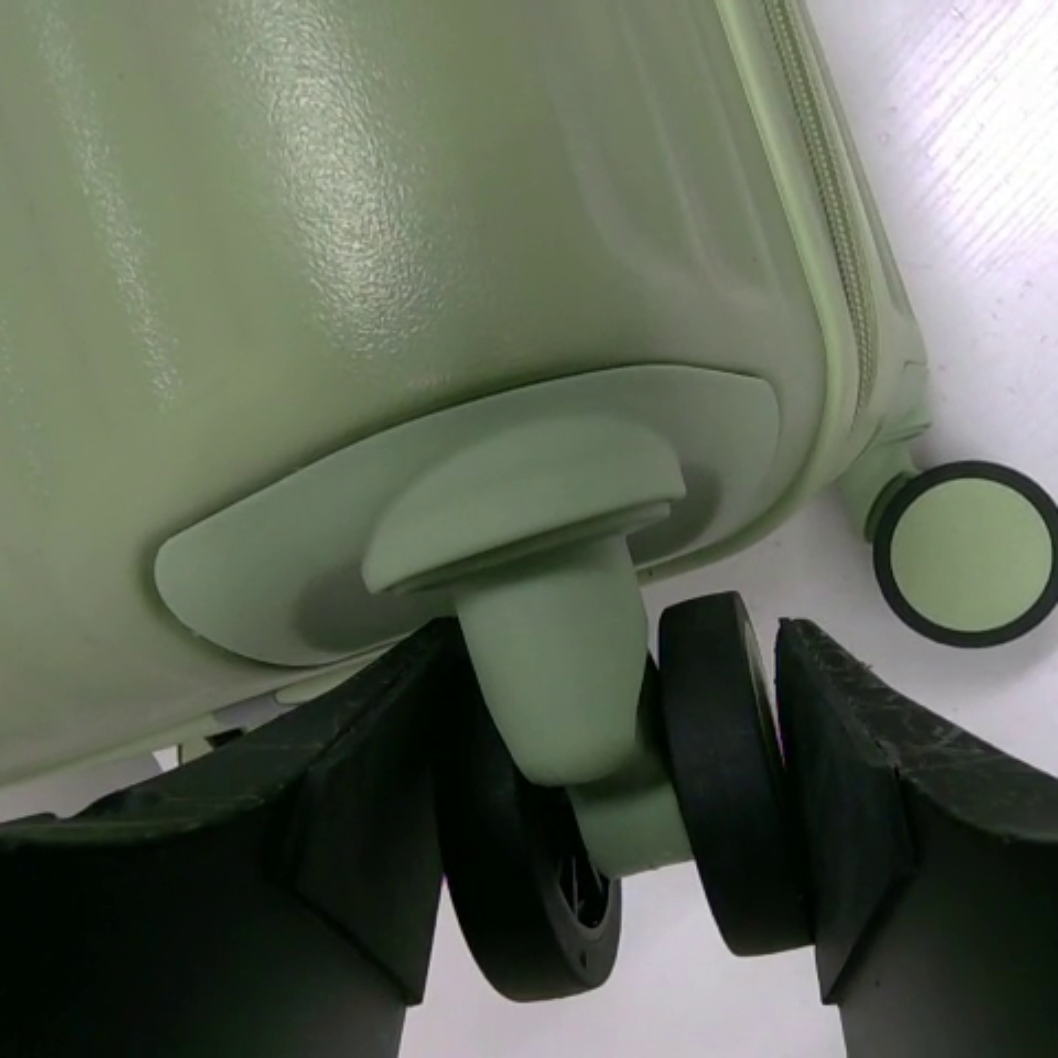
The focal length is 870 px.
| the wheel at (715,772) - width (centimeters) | 1.4 |
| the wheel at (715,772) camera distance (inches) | 4.6 |
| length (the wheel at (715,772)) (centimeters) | 5.2 |
